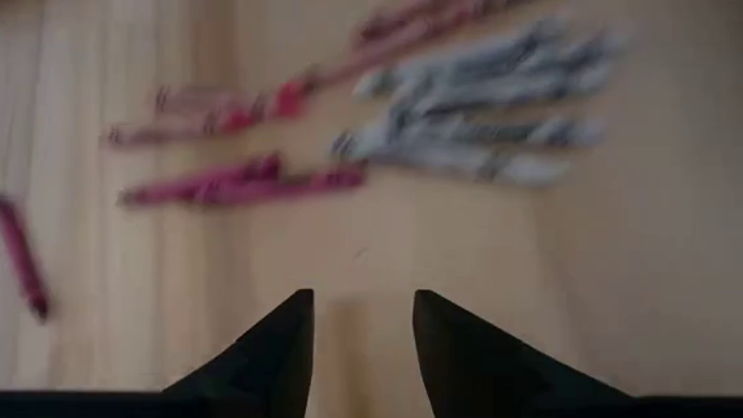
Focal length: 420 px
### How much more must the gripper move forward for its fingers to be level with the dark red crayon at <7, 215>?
13.0cm or so.

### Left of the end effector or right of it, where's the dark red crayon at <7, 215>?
I'm going with left.

